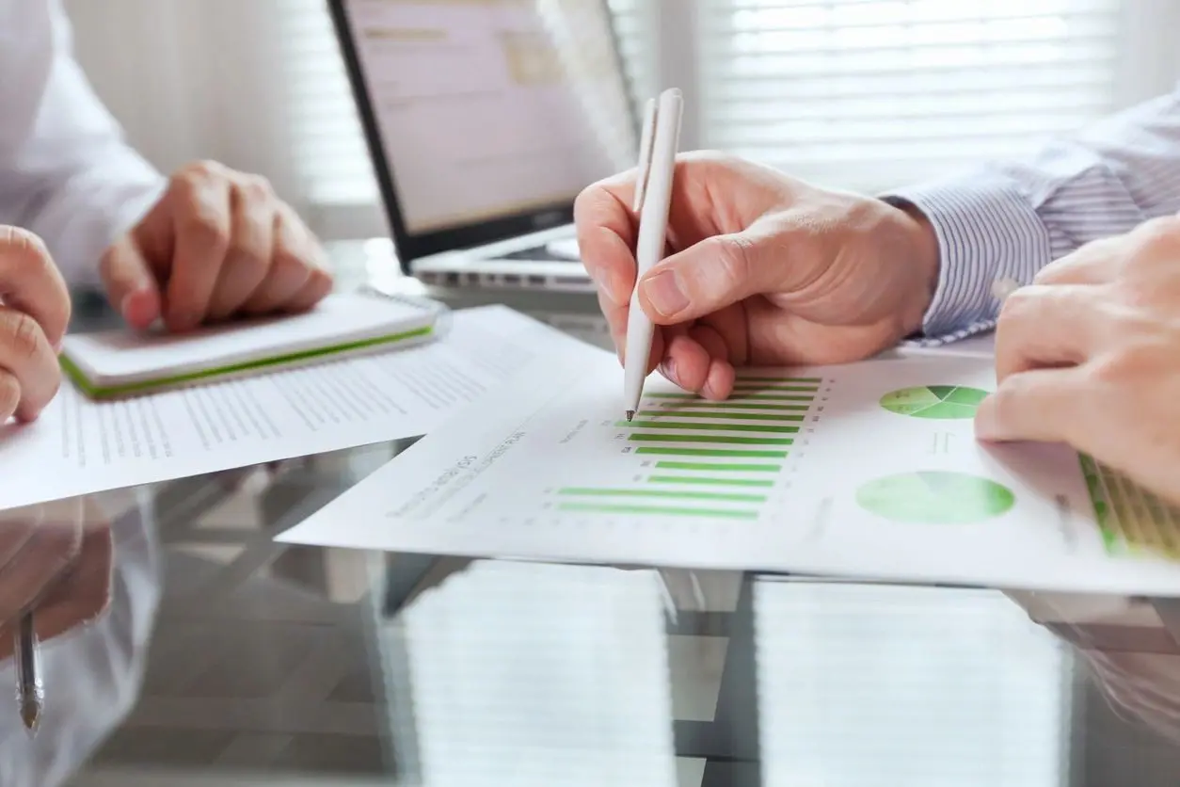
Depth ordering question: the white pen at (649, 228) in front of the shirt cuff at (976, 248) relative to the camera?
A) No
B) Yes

B

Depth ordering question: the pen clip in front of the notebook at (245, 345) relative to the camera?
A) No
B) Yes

B

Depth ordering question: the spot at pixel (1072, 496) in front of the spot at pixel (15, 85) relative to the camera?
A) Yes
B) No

A

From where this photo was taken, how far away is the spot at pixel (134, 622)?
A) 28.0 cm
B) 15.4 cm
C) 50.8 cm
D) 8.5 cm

C

